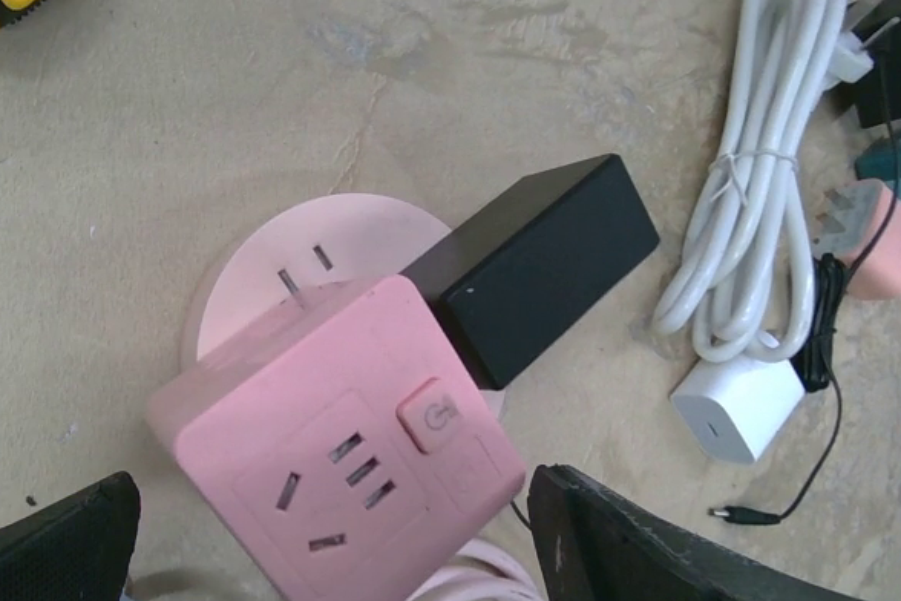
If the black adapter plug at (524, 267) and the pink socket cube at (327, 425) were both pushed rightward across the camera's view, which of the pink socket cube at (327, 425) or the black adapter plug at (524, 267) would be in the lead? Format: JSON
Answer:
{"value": "the black adapter plug"}
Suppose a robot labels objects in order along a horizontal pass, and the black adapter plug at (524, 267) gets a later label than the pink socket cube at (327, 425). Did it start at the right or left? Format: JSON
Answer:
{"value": "left"}
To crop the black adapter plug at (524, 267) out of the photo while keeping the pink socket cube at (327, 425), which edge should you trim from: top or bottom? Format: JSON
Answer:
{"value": "top"}
